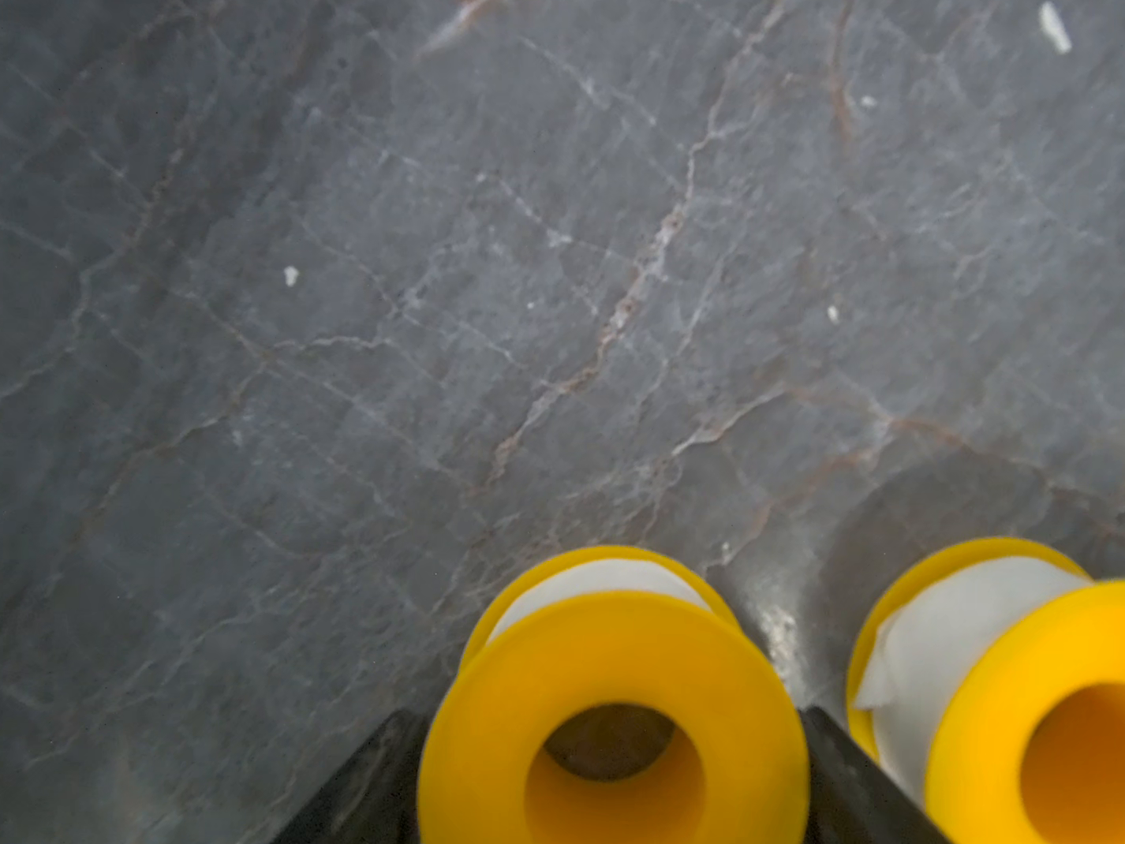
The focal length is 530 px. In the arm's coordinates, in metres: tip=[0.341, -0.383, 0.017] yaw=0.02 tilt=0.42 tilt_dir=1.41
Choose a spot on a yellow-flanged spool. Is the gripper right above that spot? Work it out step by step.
Yellow-flanged spool: pixel (732, 776)
Going straight down, the gripper lands at: (601, 708)
Error right in the picture ~ 0.016 m
Error up in the picture ~ 0.007 m (measured in the arm's xy plane; from this camera angle, the point appears below the landing spot)
Picture right, in the arm's axes = (cos(yaw), sin(yaw)) = (cos(0.02), sin(0.02)) = (1.000, 0.020)
Picture up, in the arm's axes = (-sin(yaw), cos(yaw)) = (-0.020, 1.000)
Move = error right * picture right + error up * picture up = 0.016 * (1.000, 0.020) + 0.007 * (-0.020, 1.000) = (0.016, 0.007) m
Goal = tip + move = (0.341, -0.383) + (0.016, 0.007) = (0.357, -0.376) m
Distance to move = sqrt(0.016**2 + 0.007**2) = 0.017 m
Lined up (within 0.02 m)? 0.017 < 0.02, so yes
